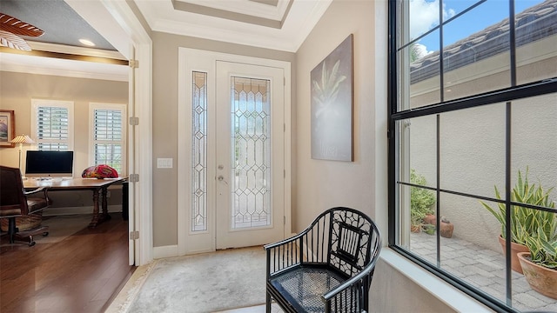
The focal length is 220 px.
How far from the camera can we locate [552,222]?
780 millimetres

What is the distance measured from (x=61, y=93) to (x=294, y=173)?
4.90 meters

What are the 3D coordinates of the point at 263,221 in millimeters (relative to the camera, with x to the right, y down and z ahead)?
(-204, 867, 2902)

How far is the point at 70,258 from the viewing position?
98.0 inches

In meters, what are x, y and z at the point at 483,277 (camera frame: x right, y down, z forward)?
(0.94, 0.55, 0.99)

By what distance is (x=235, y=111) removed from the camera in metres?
2.79

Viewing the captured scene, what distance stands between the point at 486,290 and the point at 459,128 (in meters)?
0.75

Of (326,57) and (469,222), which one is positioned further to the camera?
(326,57)

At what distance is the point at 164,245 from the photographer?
2520 millimetres

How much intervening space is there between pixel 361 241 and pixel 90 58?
16.8 ft

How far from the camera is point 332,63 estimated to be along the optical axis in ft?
6.43

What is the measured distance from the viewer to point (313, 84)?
238 centimetres

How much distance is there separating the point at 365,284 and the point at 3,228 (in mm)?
4904

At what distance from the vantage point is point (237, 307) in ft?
5.61

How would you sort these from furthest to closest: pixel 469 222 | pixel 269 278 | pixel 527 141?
pixel 269 278 > pixel 469 222 > pixel 527 141

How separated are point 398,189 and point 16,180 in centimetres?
432

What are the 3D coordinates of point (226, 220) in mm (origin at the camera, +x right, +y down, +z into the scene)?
(-656, 810, 2746)

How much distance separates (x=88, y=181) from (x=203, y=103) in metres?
2.76

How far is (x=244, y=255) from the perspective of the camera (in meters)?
2.59

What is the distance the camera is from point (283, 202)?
2953 mm

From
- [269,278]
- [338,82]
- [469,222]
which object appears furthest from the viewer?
[338,82]

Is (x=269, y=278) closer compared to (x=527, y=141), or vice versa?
(x=527, y=141)

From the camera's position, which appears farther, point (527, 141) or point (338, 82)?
point (338, 82)
